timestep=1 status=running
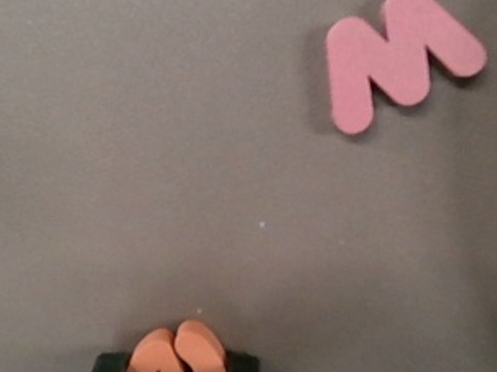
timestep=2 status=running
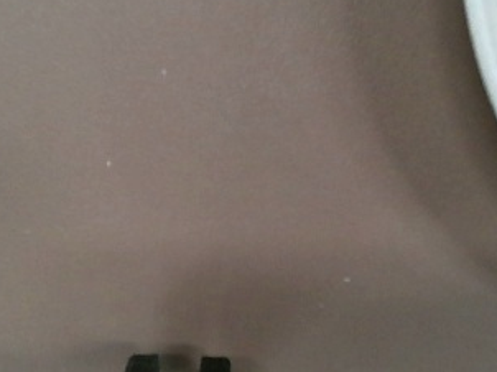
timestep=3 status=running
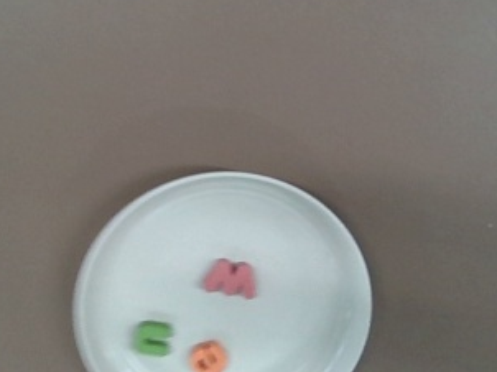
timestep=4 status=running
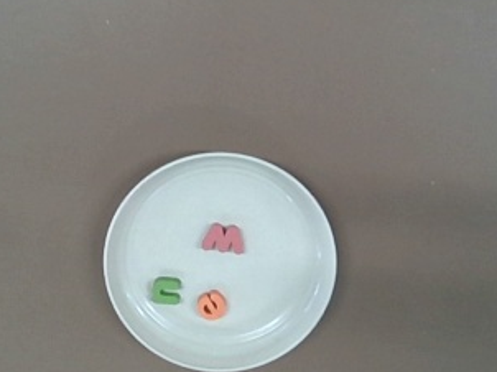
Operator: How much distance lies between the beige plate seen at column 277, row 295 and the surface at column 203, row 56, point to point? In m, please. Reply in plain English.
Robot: Straight-line distance, the beige plate seen at column 277, row 295 to the surface at column 203, row 56: 0.219 metres.
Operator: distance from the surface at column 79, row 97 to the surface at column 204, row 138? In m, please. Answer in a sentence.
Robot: A string stretched from the surface at column 79, row 97 to the surface at column 204, row 138 would measure 0.111 metres.
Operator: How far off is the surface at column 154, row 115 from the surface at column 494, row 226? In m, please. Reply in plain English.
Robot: Straight-line distance, the surface at column 494, row 226 to the surface at column 154, row 115: 0.311 metres.
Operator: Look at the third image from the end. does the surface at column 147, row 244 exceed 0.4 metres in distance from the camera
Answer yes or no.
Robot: no
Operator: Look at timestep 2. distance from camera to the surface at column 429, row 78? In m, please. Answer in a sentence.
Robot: The image puts the surface at column 429, row 78 at a depth of 0.154 metres.
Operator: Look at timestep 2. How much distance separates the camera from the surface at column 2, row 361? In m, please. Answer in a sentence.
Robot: The z-distance from the camera to the surface at column 2, row 361 is 0.167 metres.
